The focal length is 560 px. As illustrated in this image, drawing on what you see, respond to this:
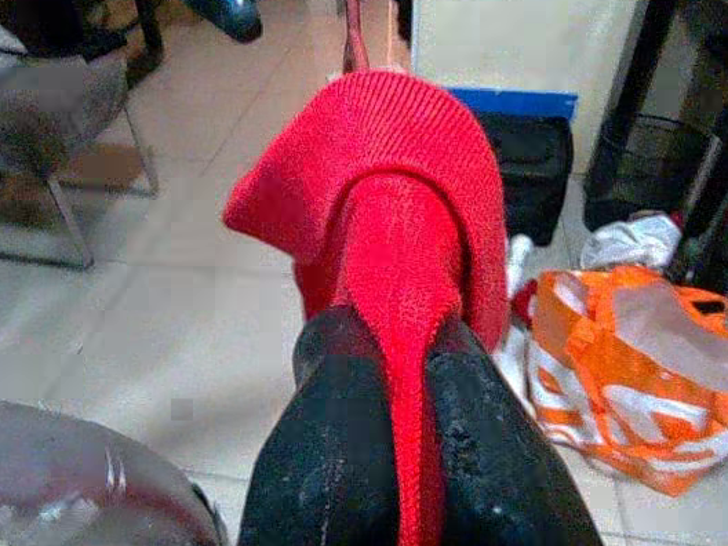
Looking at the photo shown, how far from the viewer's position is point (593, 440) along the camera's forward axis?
885mm

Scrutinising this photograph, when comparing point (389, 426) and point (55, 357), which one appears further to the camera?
point (55, 357)

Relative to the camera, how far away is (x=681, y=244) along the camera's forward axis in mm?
962

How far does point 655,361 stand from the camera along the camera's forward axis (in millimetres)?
752

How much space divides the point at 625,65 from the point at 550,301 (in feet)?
2.50

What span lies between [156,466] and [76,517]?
0.10 m

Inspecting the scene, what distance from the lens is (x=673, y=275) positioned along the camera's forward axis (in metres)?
0.98

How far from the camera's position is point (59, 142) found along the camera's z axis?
1116mm

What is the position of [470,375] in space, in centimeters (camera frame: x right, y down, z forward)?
(1.3, 1.3, 6.8)

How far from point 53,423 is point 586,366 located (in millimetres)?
692

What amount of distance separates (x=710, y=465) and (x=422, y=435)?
0.94m

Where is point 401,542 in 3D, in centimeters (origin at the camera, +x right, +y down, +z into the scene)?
(0.4, 2.9, 5.9)

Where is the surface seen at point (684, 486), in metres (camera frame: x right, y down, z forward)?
(0.487, 0.325, 0.855)

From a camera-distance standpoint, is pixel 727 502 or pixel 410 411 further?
pixel 727 502

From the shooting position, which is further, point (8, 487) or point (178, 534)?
point (178, 534)

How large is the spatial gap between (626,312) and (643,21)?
2.477 ft

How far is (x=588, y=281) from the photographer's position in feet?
2.87

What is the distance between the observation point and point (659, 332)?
0.83 m

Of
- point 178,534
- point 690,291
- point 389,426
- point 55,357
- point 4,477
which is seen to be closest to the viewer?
point 389,426

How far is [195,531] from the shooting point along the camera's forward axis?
528mm

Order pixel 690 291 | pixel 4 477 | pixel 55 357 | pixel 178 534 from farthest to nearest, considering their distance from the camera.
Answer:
pixel 55 357 > pixel 690 291 > pixel 178 534 > pixel 4 477

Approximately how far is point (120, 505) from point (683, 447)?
720 millimetres

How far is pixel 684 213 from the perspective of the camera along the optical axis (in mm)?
1102
